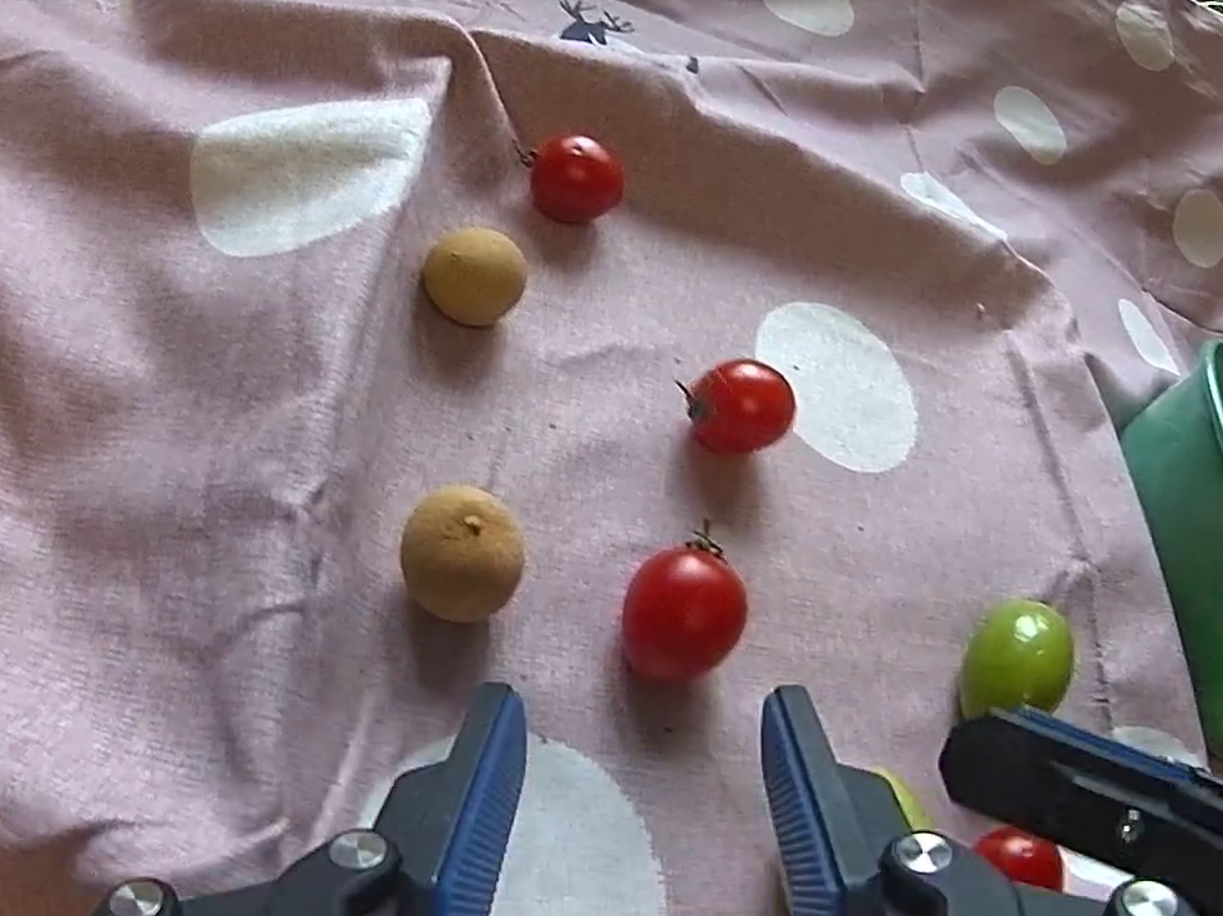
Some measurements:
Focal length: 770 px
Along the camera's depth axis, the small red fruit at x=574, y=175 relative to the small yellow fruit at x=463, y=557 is farther.
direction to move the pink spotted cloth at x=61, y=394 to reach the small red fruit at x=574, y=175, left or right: right
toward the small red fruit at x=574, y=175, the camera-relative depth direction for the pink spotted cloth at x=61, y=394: farther
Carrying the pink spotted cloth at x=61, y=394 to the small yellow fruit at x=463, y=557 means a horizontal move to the right in the frame.
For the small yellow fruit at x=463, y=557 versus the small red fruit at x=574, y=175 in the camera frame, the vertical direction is down.
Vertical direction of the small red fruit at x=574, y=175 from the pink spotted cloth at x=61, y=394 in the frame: up
